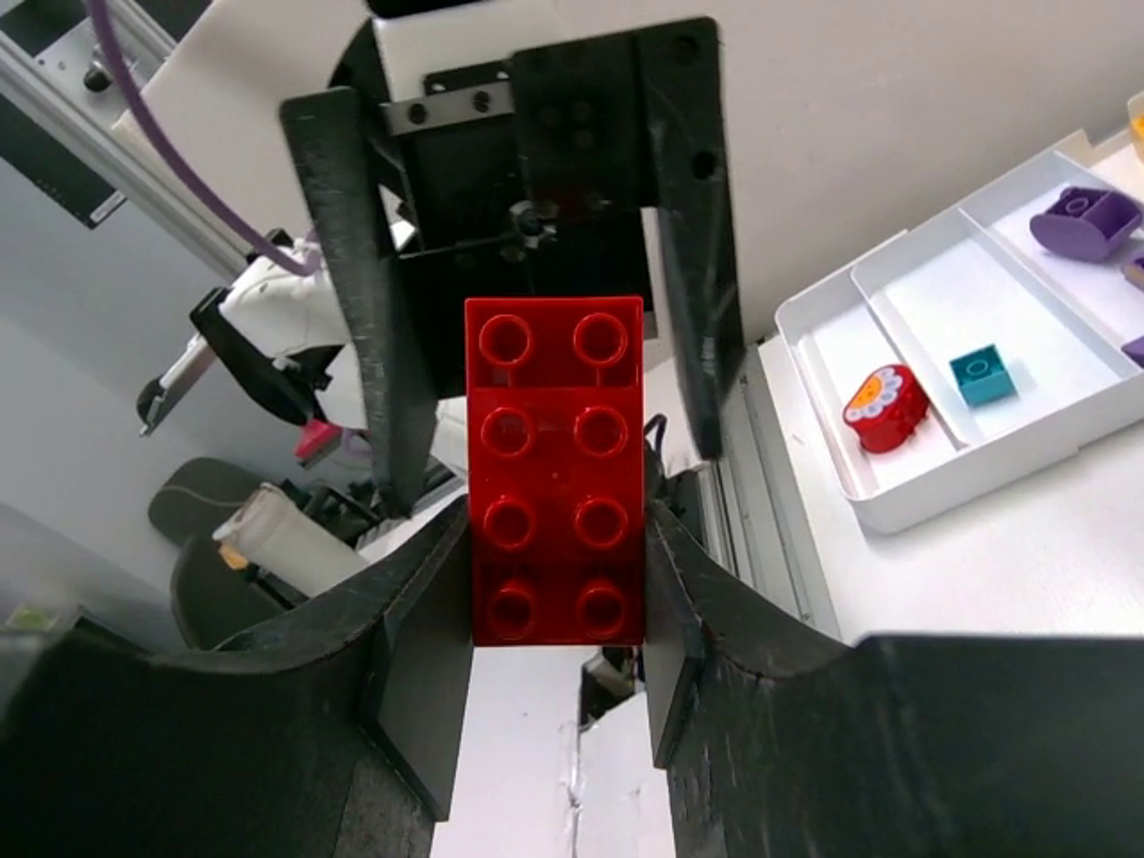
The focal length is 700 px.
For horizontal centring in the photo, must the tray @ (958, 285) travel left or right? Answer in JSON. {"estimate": "left"}
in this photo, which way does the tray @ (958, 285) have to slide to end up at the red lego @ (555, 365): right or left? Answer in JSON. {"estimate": "left"}
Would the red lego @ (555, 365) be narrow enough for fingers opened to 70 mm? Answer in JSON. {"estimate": true}
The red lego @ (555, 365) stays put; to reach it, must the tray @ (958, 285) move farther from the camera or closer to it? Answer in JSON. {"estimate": "closer"}
